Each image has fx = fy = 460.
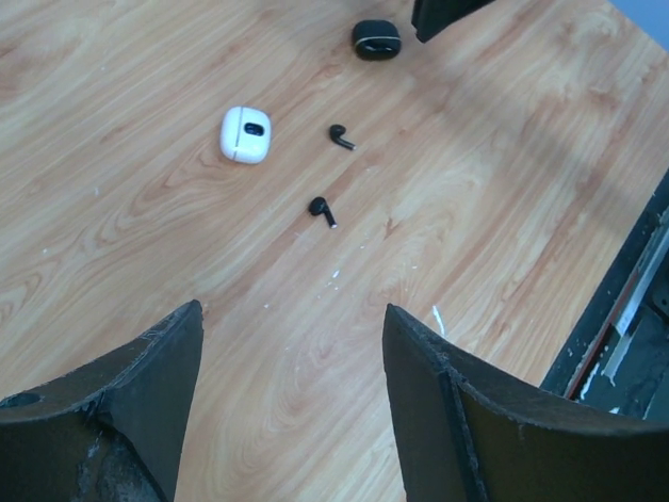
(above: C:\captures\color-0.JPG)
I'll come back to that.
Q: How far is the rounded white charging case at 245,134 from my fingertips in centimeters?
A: Approx. 29.8 centimetres
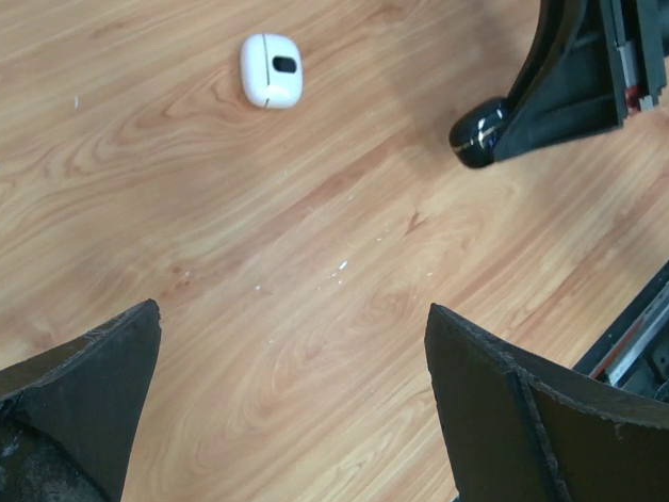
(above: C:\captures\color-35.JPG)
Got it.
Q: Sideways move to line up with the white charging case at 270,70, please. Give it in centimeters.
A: Left: 1.7 centimetres
